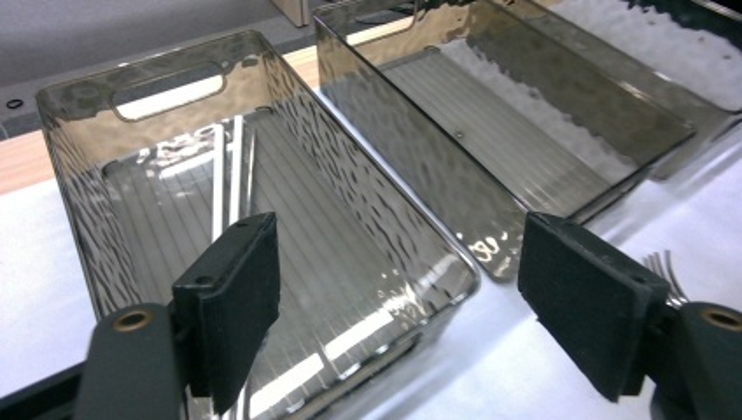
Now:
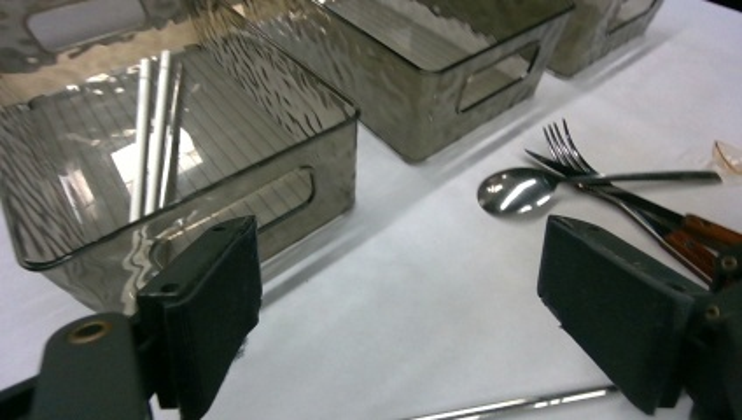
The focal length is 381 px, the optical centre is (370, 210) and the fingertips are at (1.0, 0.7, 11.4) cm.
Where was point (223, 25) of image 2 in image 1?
[304, 106]
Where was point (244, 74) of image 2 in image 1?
[323, 159]
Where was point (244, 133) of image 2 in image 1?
[319, 225]
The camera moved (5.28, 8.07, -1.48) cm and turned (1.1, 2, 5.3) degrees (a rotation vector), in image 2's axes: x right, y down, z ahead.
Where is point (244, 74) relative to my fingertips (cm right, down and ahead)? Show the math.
Same point in image 1: (323, 159)
Lens distortion: small
Corrected for the turn = (323, 159) rotated by (-1.1, -2, -5.3) degrees = (305, 171)
Shift in y = 171 - 74 = 97 px
Pixels from centre = 171 - 210 = -39 px
Depth = (focal length * move down - pixels from centre * move ahead) / shift = (381 * 8.07 - (-39) * (-1.48)) / 97 = (3074.67 - 57.72) / 97 = 3016.95 / 97 = 31.1 cm
Right of the camera ~ -10.4 cm
Down from the camera ~ -11.2 cm
From the fingertips = (right, down, depth) - fingertips = (-10.4, -11.2, 31.1) - (1.0, 0.7, 11.4) = (-11.4, -11.9, 19.7) cm
If I closed now, would that point be between the fingertips? no
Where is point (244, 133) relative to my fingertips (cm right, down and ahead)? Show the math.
Same point in image 1: (319, 225)
Lens distortion: small
Corrected for the turn = (319, 225) rotated by (-1.1, -2, -5.3) degrees = (307, 238)
Shift in y = 238 - 133 = 105 px
Pixels from centre = 238 - 210 = 28 px
Depth = (focal length * move down - pixels from centre * move ahead) / shift = (381 * 8.07 - 28 * (-1.48)) / 105 = (3074.67 - (-41.44)) / 105 = 3116.11 / 105 = 29.7 cm
Right of the camera = (x - centre x) * depth / focal length = (244 - 370) * 29.7 / 381 = -9.8 cm
Down from the camera = (y - centre y) * depth / focal length = (133 - 210) * 29.7 / 381 = -6.0 cm
From the fingertips = (right, down, depth) - fingertips = (-9.8, -6.0, 29.7) - (1.0, 0.7, 11.4) = (-10.8, -6.7, 18.3) cm
If I closed now, would that point be between the fingertips? no
